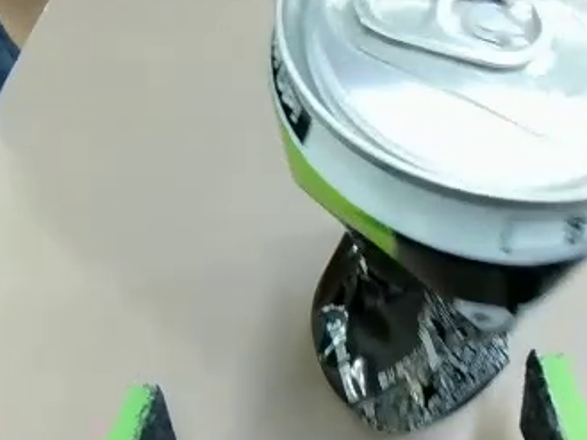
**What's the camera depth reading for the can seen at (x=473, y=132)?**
72 millimetres

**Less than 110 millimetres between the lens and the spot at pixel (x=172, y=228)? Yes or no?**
no

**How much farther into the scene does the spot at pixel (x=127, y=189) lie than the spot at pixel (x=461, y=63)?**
140 millimetres

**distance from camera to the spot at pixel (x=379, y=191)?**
73 millimetres

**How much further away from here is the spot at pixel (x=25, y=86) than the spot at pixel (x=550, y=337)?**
60 millimetres

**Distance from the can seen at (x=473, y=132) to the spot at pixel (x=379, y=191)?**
13 millimetres

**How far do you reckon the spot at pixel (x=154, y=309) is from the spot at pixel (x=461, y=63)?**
144 millimetres

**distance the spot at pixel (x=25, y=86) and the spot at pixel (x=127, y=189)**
72 millimetres

